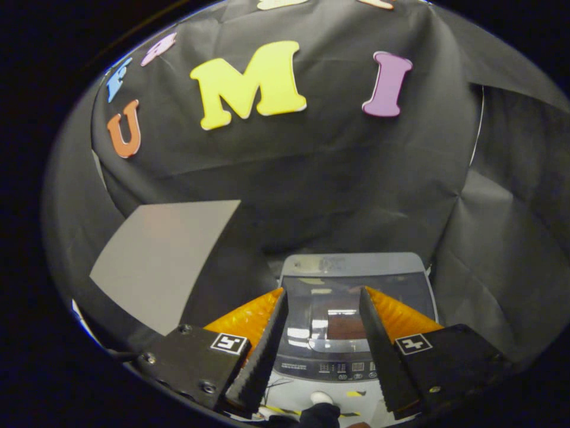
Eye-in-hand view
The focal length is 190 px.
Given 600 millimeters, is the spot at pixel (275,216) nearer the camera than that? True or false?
False.

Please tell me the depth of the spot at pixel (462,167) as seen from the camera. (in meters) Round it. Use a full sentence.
The spot at pixel (462,167) has a depth from the camera of 0.41 meters.

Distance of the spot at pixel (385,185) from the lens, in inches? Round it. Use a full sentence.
The spot at pixel (385,185) lies at roughly 26 inches from the camera.

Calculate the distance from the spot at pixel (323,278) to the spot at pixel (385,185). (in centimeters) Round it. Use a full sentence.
The distance from the spot at pixel (323,278) to the spot at pixel (385,185) is 51 centimeters.

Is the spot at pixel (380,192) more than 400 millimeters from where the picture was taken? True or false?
True.

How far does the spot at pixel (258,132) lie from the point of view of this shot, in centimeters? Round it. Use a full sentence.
Looking through the camera, the spot at pixel (258,132) is about 55 centimeters away.

